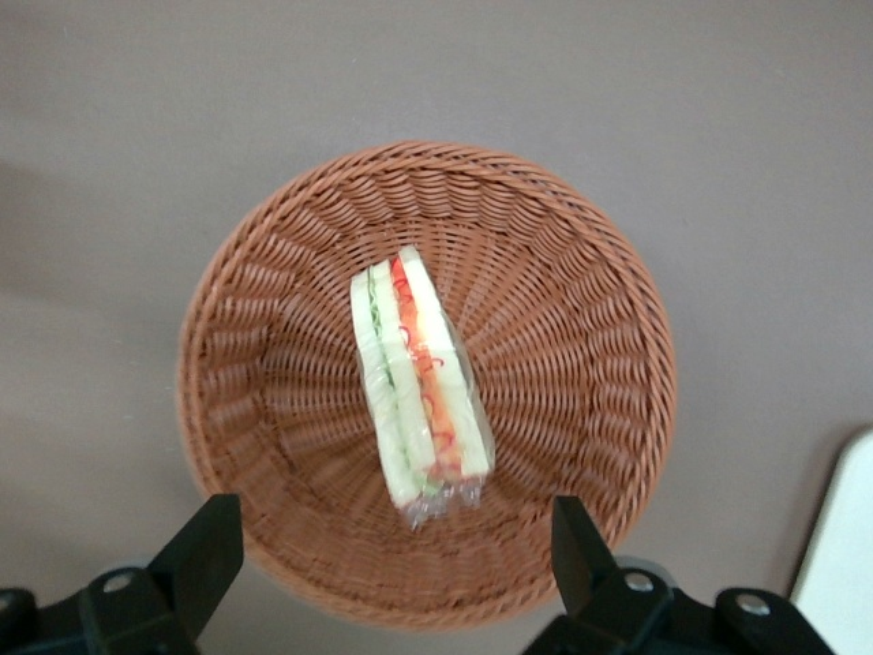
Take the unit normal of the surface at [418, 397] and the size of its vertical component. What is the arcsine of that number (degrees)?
About 67°.
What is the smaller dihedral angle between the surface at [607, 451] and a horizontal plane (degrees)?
About 64°.
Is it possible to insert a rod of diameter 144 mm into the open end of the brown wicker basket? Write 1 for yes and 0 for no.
1
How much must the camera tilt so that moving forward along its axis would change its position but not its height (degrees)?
About 84°.
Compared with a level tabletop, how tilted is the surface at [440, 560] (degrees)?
About 47°.
